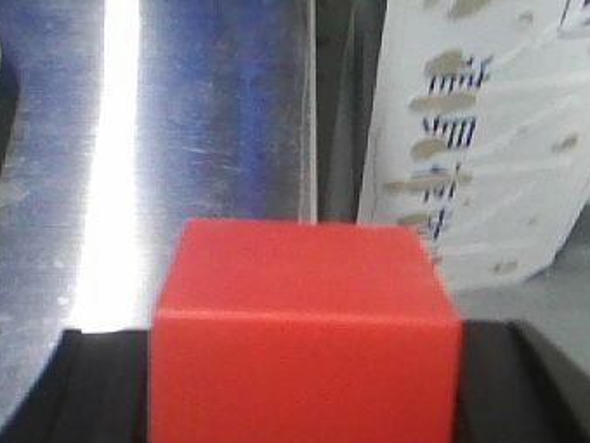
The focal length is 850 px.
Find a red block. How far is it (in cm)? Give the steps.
Pixel: (306, 341)
Endpoints: (149, 400), (451, 410)
Size in the image = √((451 − 149)² + (410 − 400)²) = 302 px
Actual size ≈ 3.2 cm
Distance from the camera = focal length × actual size ÷ size in the image = 850 × 3.2 ÷ 302 = 9.0 cm
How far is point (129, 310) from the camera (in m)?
0.300
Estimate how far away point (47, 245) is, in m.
0.314
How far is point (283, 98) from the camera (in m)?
0.361
